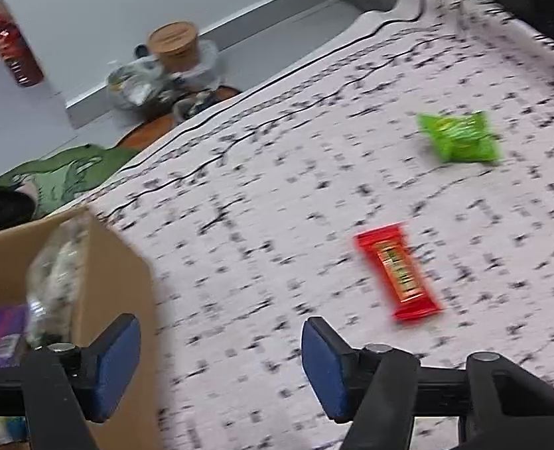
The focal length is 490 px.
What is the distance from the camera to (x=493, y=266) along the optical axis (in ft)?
0.981

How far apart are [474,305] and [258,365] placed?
14.0 cm

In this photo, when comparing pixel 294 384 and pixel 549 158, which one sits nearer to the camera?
pixel 294 384

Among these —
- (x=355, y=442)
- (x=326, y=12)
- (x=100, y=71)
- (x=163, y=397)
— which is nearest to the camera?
(x=355, y=442)

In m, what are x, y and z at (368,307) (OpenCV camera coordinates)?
(0.059, 0.052, 0.309)

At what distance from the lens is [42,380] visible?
7.8 cm

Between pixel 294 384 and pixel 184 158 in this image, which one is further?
pixel 184 158

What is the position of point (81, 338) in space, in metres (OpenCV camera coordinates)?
(-0.098, 0.059, 0.234)

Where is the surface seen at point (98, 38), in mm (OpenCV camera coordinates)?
(-480, -513, 1225)

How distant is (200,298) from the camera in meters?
0.346

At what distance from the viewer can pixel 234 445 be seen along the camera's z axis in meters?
0.275

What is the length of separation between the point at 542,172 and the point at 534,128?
0.140 ft

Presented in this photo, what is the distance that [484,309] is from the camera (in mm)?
287

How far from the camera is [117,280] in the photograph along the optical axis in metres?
0.287

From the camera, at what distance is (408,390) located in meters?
0.082

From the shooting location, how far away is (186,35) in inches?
46.58

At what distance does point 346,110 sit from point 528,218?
178mm

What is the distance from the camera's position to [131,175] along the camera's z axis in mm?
434

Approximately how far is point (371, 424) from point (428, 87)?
1.261 ft

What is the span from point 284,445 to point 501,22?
37.5cm

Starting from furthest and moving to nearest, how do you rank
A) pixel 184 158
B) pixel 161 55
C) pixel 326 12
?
pixel 326 12 → pixel 161 55 → pixel 184 158

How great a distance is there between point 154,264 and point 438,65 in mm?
299
